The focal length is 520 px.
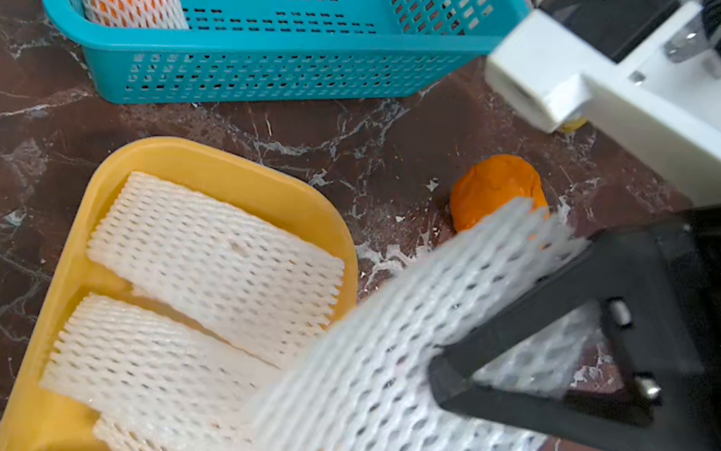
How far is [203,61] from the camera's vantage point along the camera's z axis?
31.5 cm

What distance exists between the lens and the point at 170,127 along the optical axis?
1.208 ft

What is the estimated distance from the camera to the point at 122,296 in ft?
0.899

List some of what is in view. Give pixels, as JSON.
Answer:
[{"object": "foam net", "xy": [389, 394]}]

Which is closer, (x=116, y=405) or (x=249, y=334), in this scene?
(x=116, y=405)

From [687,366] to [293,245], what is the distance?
0.587 ft

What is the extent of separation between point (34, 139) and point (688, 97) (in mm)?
339

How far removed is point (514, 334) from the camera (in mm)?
189

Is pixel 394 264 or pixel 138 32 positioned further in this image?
pixel 394 264

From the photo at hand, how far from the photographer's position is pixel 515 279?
212 millimetres

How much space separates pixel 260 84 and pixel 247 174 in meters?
0.095

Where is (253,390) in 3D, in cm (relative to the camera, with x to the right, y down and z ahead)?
(-5.6, 7.9, 26.3)

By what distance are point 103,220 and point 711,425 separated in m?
0.260

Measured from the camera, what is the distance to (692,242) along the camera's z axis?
0.579 feet

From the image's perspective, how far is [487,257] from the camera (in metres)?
0.217

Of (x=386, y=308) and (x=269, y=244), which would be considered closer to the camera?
(x=386, y=308)

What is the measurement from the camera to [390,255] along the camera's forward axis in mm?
422

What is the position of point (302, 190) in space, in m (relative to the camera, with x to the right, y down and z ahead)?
(-0.038, -0.020, 0.323)
